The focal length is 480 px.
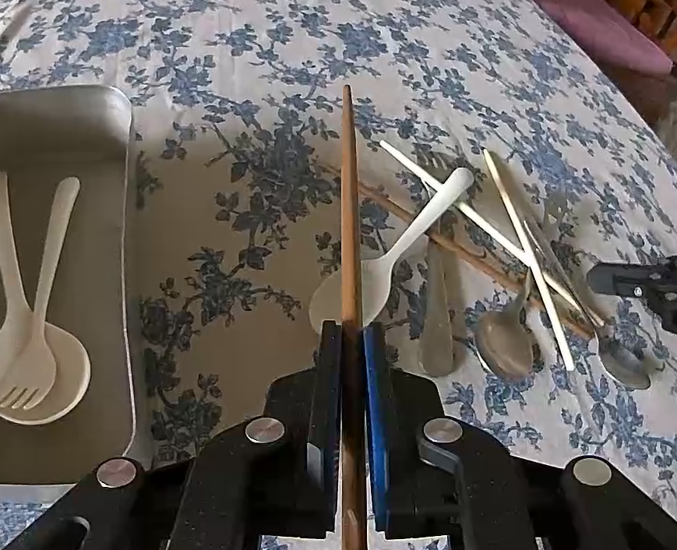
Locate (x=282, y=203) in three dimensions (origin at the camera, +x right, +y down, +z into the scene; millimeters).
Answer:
(-34, -43, 287)

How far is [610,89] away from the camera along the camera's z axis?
507mm

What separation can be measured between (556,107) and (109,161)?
0.417 m

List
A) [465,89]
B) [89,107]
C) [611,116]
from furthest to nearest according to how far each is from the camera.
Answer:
[611,116] > [465,89] > [89,107]

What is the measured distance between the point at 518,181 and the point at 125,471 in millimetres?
349

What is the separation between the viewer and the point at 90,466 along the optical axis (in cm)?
18.3

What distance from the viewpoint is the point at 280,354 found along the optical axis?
23.6cm

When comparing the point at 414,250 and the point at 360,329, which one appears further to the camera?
the point at 414,250

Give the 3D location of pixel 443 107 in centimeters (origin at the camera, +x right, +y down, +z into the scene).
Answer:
(9.0, -14.2, 38.3)

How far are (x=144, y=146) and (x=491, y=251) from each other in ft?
0.783

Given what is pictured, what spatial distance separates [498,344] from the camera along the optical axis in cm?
25.9

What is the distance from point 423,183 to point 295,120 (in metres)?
0.102

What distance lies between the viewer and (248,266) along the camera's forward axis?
259mm

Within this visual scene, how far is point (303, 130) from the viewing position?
32.7 centimetres

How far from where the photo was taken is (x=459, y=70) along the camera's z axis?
42.5cm

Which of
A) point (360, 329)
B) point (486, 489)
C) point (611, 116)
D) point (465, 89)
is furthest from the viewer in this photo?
point (611, 116)

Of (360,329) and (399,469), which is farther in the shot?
(360,329)

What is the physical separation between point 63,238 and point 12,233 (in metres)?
0.036

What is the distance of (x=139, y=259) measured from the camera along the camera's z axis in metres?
0.245

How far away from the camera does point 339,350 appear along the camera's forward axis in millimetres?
112

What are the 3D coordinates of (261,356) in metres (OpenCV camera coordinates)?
(-0.038, 0.041, 0.234)

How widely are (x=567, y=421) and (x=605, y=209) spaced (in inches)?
8.10

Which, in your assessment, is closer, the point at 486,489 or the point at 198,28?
the point at 486,489
